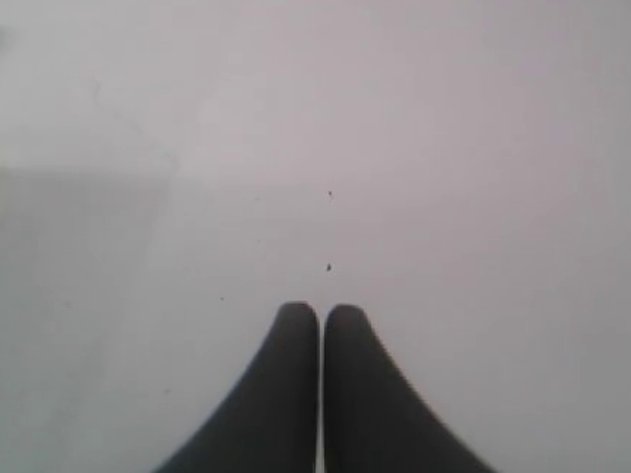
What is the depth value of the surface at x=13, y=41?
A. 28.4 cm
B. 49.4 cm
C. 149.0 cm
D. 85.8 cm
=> B. 49.4 cm
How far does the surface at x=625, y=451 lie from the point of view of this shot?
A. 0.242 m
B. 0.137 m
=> A. 0.242 m
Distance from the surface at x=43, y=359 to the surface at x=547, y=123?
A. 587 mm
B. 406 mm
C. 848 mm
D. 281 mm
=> D. 281 mm
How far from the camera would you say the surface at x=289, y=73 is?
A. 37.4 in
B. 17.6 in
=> B. 17.6 in
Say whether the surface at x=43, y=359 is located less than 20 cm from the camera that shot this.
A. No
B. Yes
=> A. No
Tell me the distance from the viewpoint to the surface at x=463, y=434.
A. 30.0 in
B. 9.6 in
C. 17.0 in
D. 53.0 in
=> B. 9.6 in
